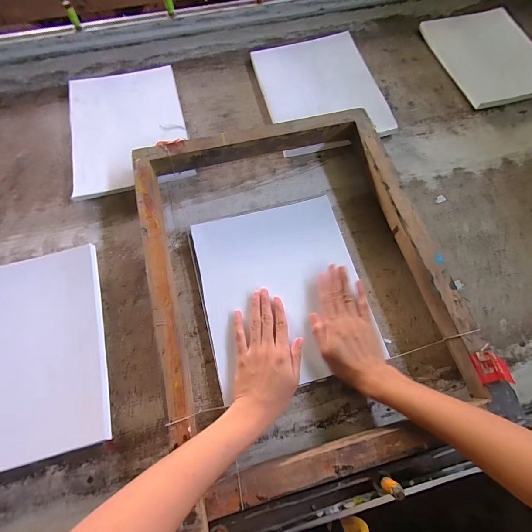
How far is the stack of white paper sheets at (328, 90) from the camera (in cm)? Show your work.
Edges: (266, 107), (375, 81)
Physical span ~ 22.2 cm
Apparent span = sqrt((375 - 266)**2 + (107 - 81)**2) = 112 px
Focal length ~ 300 px
Distance from the camera = focal length * physical span / apparent span = 300 * 22.2 / 112 = 59.5 cm
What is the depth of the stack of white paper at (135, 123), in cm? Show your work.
Edges: (128, 73), (127, 189)
Physical span ~ 21.3 cm
Apparent span = sqrt((128 - 127)**2 + (189 - 73)**2) = 116 px
Distance from the camera = focal length * physical span / apparent span = 300 * 21.3 / 116 = 55.1 cm
